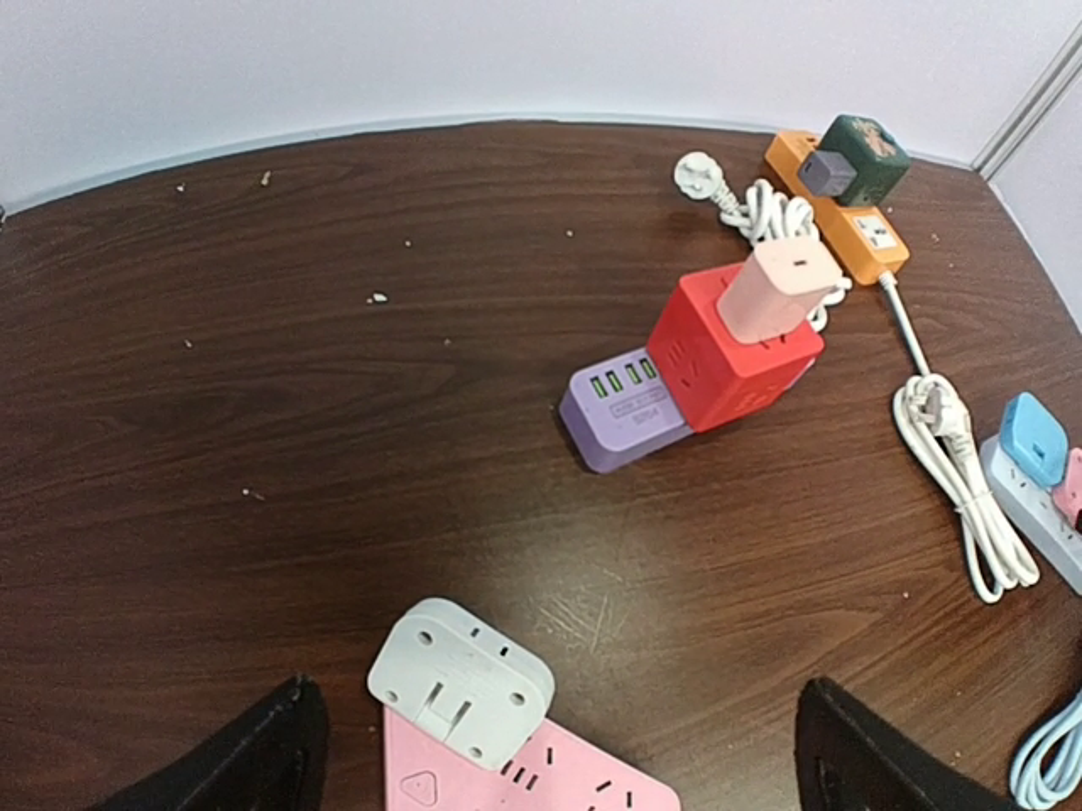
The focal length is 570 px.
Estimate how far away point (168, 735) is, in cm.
21.2
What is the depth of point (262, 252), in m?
0.34
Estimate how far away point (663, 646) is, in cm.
27.4
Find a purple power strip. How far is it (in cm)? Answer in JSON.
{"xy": [621, 414], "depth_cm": 29.3}
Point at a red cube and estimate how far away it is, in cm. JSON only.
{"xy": [722, 379], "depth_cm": 25.2}
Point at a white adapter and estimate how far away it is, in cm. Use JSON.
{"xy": [445, 671], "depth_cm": 19.4}
